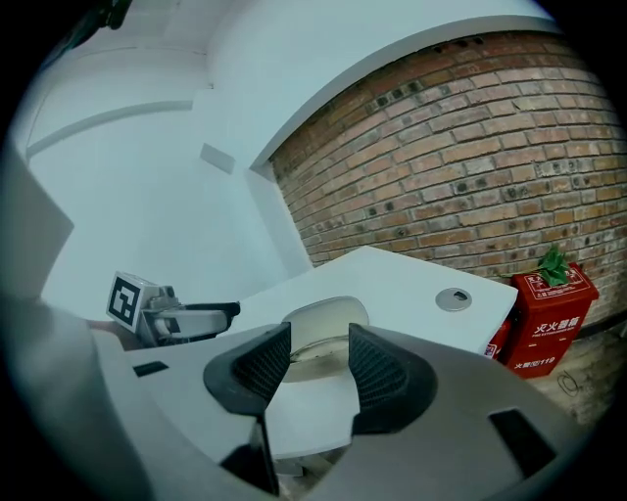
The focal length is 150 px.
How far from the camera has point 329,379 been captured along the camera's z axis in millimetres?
174

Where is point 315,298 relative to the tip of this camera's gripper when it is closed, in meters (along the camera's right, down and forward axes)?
(0.009, 0.089, 0.320)

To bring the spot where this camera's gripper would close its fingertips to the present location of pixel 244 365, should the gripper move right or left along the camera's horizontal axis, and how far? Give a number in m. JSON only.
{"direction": "left", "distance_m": 0.024}

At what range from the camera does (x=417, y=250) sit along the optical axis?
0.561 m

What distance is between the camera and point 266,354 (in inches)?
2.81

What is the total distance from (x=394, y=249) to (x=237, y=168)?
1.000m

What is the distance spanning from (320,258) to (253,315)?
56.9cm

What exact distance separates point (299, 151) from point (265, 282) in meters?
0.804

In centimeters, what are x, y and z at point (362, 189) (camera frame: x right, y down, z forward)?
(21.2, -27.6, 61.2)

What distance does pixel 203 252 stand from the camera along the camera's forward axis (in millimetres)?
688

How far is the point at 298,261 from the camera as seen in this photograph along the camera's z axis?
962 mm

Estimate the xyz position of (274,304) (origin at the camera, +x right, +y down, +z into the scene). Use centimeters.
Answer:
(-14.0, 18.7, 48.7)

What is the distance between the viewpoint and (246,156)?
2.472 feet

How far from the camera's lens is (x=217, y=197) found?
0.759 meters

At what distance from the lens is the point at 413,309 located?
235 mm

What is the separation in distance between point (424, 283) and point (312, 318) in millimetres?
260

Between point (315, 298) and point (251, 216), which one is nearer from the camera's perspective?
point (315, 298)

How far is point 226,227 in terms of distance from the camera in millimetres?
785

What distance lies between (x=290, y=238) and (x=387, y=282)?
701 mm

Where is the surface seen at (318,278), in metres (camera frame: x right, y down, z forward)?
(0.014, 0.105, 0.562)

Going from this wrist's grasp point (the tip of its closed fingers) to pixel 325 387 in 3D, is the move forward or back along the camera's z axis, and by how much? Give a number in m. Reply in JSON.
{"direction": "forward", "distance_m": 0.056}

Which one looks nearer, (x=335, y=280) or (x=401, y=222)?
(x=335, y=280)

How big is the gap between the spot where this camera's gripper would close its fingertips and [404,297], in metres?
0.261

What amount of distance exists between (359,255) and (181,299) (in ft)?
2.963

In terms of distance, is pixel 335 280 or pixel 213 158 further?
pixel 213 158

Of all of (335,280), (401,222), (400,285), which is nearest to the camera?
(400,285)

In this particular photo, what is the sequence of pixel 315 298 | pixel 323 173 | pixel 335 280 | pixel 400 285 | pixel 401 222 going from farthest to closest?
pixel 323 173
pixel 401 222
pixel 335 280
pixel 315 298
pixel 400 285
